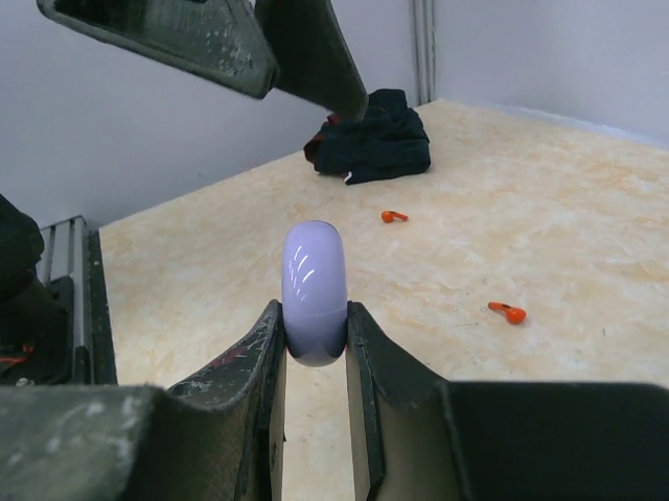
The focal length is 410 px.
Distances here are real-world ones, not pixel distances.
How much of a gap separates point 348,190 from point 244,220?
15.6 centimetres

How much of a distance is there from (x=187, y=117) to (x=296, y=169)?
0.213m

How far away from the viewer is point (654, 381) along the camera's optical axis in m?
0.281

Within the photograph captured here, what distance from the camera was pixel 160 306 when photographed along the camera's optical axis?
0.452 metres

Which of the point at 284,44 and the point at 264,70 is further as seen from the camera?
the point at 284,44

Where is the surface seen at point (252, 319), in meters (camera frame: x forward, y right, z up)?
(0.408, -0.081, -0.066)

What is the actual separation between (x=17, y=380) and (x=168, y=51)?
39.1 centimetres

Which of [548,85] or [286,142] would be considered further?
[286,142]

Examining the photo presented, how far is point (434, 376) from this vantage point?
8.4 cm

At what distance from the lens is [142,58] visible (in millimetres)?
635

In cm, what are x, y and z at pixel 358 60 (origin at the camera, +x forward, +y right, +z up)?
(81.0, 4.7, 38.6)

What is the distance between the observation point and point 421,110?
2.717 feet

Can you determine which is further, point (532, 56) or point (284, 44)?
point (532, 56)

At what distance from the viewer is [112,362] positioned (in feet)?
1.311

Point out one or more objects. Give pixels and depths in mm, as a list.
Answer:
- pale purple case (314,292): 118 mm
- black cloth (370,137): 620 mm

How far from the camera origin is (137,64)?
25.05 inches

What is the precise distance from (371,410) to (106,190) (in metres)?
0.748

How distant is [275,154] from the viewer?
81.6cm
